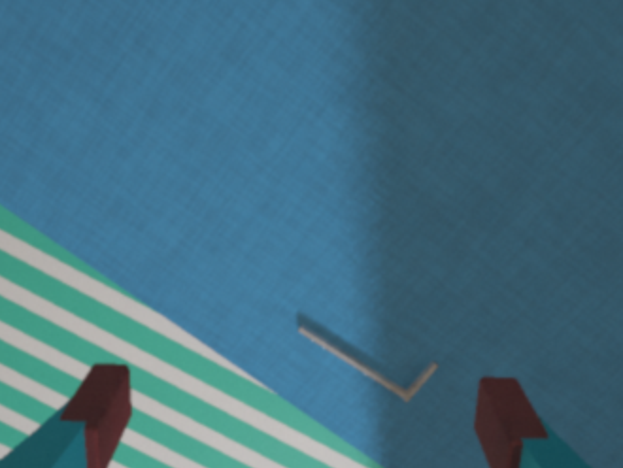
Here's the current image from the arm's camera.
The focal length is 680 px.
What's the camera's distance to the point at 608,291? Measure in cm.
22.7

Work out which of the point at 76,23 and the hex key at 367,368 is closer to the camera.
point at 76,23

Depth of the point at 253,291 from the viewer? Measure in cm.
22.9

